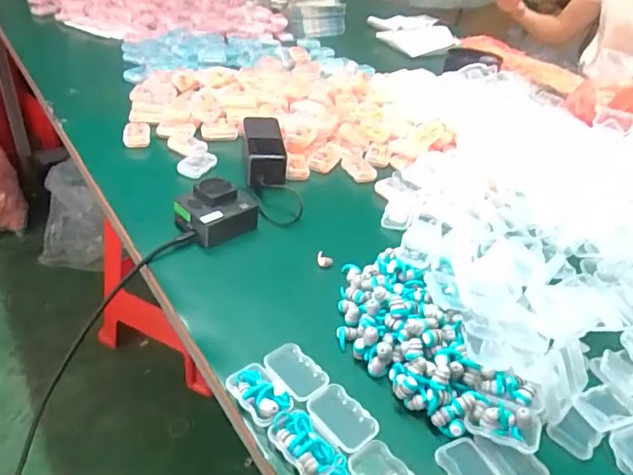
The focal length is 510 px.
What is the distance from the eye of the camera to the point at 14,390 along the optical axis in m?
1.175

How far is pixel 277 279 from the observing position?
55.2 centimetres

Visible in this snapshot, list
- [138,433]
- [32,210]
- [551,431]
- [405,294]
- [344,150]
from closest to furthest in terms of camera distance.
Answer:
[551,431], [405,294], [344,150], [138,433], [32,210]

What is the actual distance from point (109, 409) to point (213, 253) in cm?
76.3

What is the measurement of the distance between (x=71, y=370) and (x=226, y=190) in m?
0.914

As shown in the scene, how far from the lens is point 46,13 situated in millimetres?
1270

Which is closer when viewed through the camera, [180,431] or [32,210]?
[180,431]

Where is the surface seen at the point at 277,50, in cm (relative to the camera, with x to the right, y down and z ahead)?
(-8.1, -38.6, 104.5)

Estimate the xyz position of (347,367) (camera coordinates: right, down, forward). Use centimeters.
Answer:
(2.9, 11.9, 47.5)

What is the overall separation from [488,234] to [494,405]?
10.25 inches

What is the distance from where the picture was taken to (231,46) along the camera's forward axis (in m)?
1.043

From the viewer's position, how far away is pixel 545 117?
92.3cm

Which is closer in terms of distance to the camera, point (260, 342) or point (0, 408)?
point (260, 342)

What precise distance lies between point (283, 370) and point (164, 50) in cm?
81.6

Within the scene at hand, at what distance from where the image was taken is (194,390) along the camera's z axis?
49.91 inches

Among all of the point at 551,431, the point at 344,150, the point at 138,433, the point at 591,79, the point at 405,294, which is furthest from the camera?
the point at 138,433

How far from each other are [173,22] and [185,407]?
0.920 metres

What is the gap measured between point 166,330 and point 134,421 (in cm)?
23.5

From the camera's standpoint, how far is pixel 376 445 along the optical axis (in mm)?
402

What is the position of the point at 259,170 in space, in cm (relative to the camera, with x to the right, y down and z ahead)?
(-7.6, -8.9, 67.4)

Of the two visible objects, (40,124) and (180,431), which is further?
(40,124)

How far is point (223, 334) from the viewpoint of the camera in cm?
48.5

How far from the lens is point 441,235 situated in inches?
24.41
